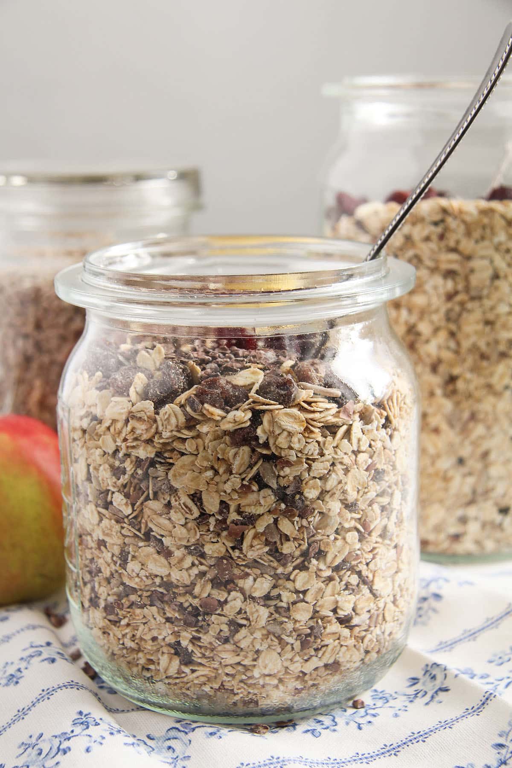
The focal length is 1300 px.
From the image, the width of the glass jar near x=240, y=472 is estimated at 10.2 cm.
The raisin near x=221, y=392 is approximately 0.8 cm in width.
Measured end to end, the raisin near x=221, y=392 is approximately 1.4 cm.
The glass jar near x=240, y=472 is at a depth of 36.2 cm.
